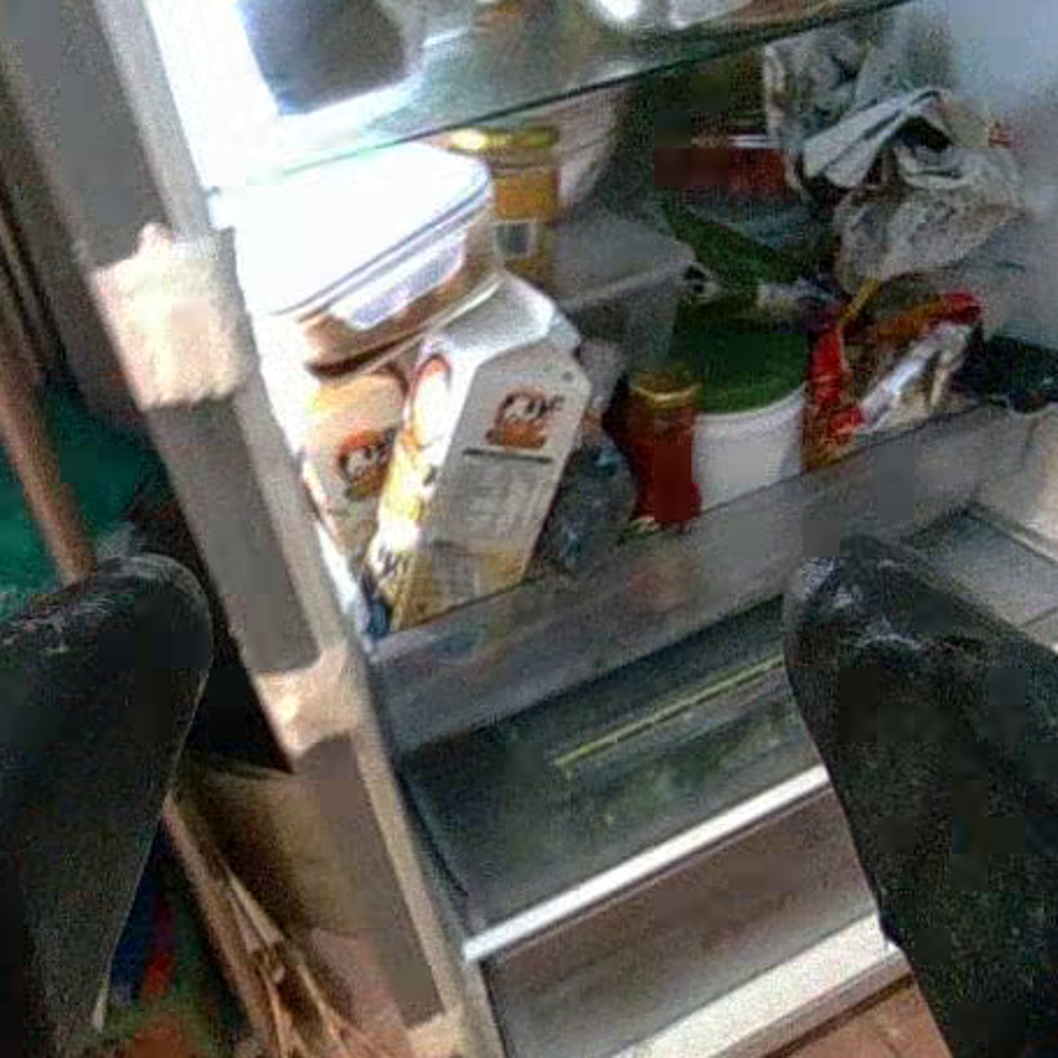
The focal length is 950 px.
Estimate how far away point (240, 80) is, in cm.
38.7
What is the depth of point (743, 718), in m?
0.59
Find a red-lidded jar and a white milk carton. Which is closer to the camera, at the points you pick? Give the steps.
Red-lidded jar: at (655, 418), depth ≈ 52.7 cm
White milk carton: at (495, 404), depth ≈ 46.7 cm
Comparison: 46.7 < 52.7
Closer: white milk carton
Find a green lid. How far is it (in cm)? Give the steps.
Position in the image: (748, 365)
Edges: (682, 360), (804, 379)
Span in the image = sqrt((804 - 682)^2 + (379 - 360)^2) = 123 px
True span ≈ 7.4 cm
Depth = focal length * true span / span in the image = 950 * 7.4 / 123 = 57.2 cm
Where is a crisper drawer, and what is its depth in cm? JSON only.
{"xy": [620, 973], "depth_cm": 61.5}
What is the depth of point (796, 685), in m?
0.10
